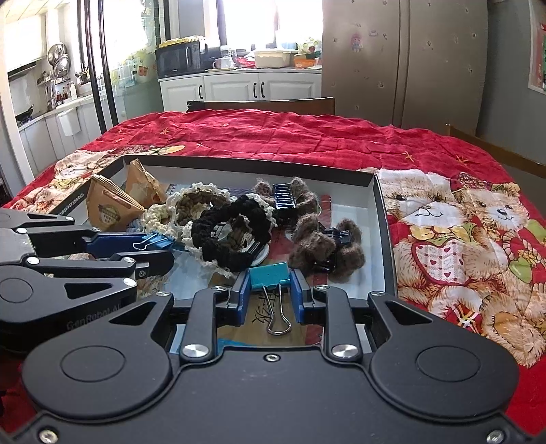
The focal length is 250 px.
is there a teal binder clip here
Yes.
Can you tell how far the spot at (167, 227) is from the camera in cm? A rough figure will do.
21
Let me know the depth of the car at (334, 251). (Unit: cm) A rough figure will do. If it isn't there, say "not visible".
not visible
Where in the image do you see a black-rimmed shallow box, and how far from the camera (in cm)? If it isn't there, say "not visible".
(382, 219), 19 cm
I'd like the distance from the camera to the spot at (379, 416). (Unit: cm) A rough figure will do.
3
